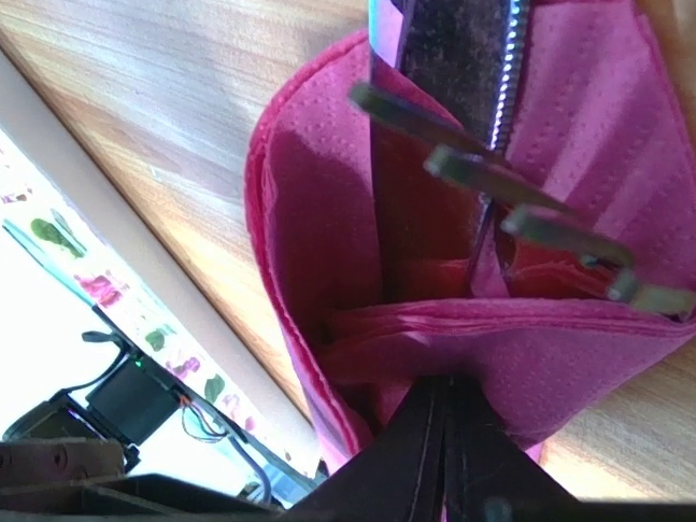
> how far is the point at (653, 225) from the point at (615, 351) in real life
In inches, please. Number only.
0.9
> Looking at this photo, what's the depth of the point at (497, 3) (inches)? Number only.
2.6
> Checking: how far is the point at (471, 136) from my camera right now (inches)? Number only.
3.2
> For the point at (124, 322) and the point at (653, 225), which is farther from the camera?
point at (124, 322)
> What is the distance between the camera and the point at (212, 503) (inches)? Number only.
7.2
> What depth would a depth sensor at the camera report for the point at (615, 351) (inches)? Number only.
3.4
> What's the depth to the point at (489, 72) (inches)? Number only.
2.9
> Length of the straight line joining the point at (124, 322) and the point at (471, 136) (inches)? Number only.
17.6
